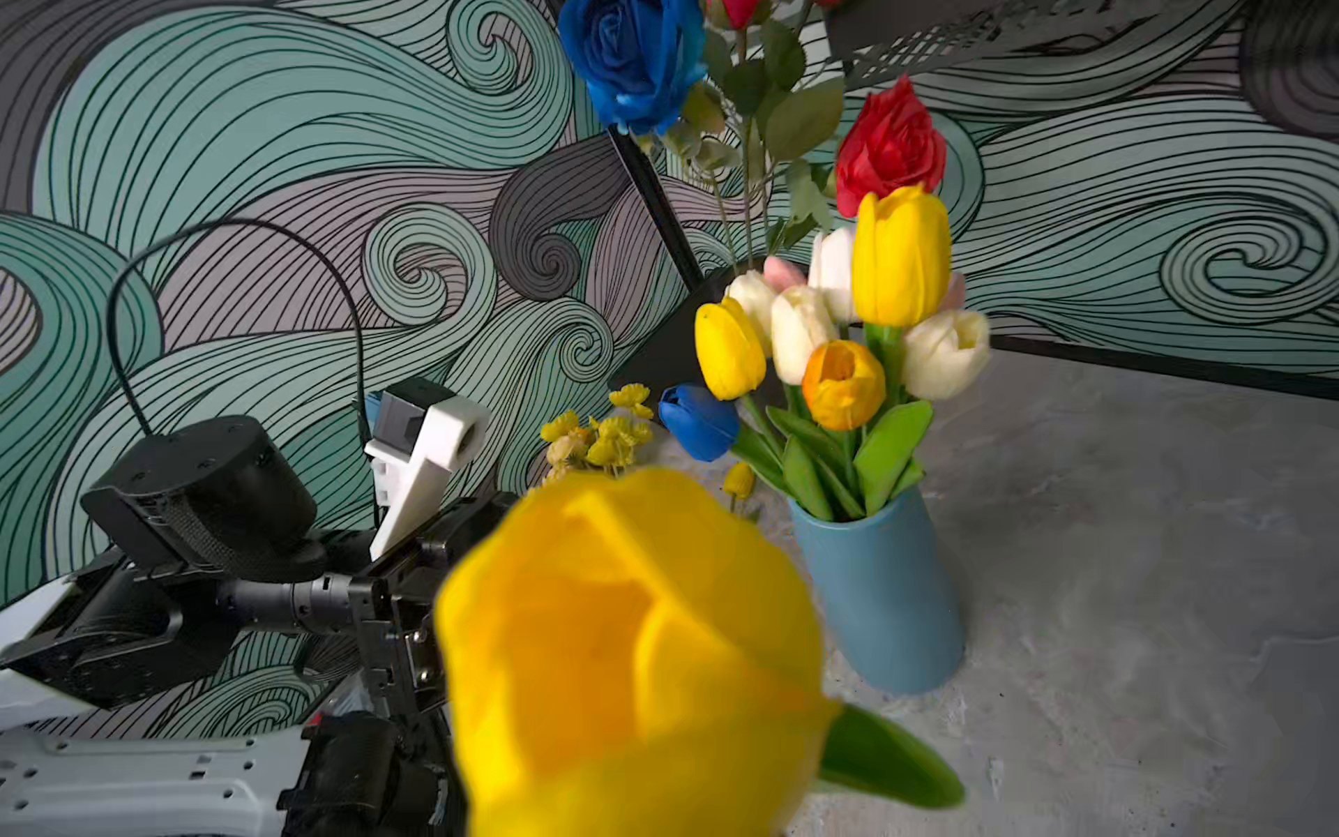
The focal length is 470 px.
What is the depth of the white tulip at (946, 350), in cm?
17.8
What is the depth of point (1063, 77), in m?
0.399
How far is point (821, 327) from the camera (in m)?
0.210
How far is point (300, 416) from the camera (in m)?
0.574
